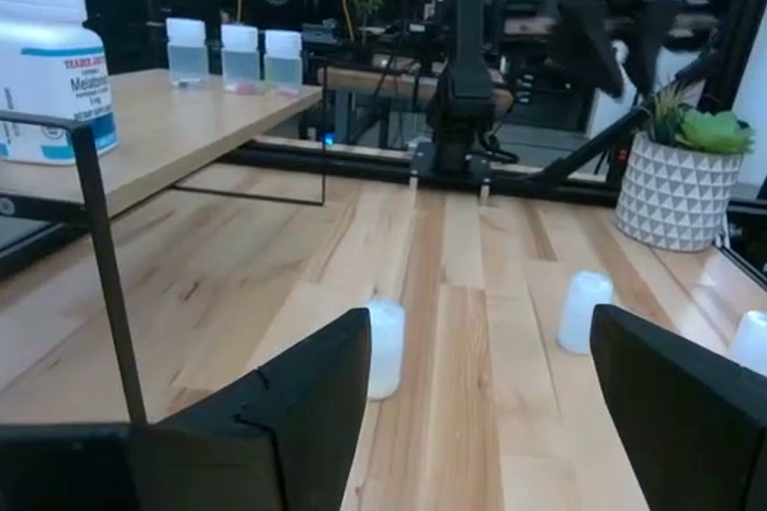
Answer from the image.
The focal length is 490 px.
The gripper needs to line up with the white bottle at column 40, row 52; what side-to-side move does that take? A rough figure will do. Say it as you would aloud. Left: one hundred ninety-five millimetres.
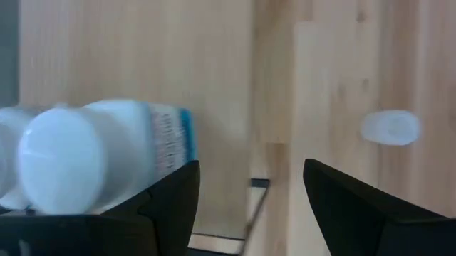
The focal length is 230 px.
The gripper needs to line up with the white bottle at column 100, row 148; what side-to-side move does that take? A rough figure will do. Say it as you would aloud. Left: fifty-five millimetres.
